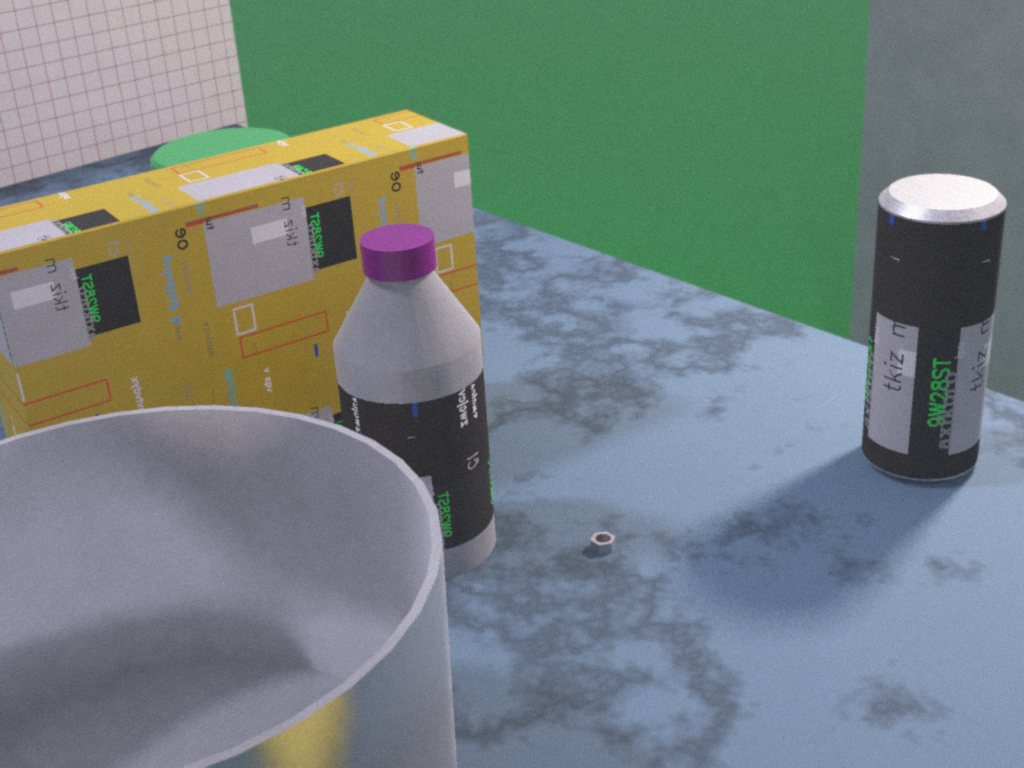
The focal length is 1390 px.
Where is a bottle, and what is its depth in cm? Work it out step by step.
Pixel: (420, 384)
Opposite edges: (341, 407), (485, 396)
Span in pixels = √((485 - 341)² + (407 - 396)²) = 144 px
Actual span ≈ 6.0 cm
Depth = focal length · actual span / span in pixels = 1390 · 6.0 / 144 = 57.9 cm
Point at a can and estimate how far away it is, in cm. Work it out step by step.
Pixel: (931, 325)
Opposite edges: (910, 482), (945, 174)
Span in pixels = √((945 - 910)² + (482 - 174)²) = 310 px
Actual span ≈ 14.0 cm
Depth = focal length · actual span / span in pixels = 1390 · 14.0 / 310 = 62.8 cm
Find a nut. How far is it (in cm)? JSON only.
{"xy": [603, 542], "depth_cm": 61.1}
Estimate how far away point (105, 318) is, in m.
0.571
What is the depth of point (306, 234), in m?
0.611
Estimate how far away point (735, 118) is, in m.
3.432
